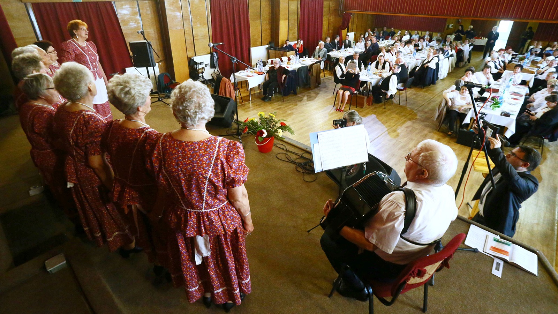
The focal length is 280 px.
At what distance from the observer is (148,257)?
210 cm

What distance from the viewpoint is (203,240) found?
5.22ft

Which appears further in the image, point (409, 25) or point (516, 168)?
point (409, 25)

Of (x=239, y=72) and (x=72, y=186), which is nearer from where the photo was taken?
(x=72, y=186)

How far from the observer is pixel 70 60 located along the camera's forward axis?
11.9 feet

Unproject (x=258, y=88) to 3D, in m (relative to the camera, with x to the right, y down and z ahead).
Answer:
(-0.64, -2.15, 8.70)

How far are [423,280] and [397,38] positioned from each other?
530 inches

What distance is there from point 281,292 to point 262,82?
6.33 meters

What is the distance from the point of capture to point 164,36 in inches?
298

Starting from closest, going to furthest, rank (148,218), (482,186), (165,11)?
(148,218), (482,186), (165,11)

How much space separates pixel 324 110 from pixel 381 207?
574 centimetres

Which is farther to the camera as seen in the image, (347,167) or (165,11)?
(165,11)

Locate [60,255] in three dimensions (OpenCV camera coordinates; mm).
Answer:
(-1694, 765, 2135)

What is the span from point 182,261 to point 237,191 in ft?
1.97

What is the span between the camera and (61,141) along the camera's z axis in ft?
6.77

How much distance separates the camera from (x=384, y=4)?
39.5 feet

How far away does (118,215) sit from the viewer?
7.27 ft

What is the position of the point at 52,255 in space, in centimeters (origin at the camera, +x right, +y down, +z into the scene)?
(-178, 78, 217)

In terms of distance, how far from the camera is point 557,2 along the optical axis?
27.7 ft

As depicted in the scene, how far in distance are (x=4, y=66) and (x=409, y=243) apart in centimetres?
767

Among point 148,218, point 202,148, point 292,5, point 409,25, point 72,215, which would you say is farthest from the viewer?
point 409,25

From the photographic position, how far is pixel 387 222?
146 cm

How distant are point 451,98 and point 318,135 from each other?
472cm
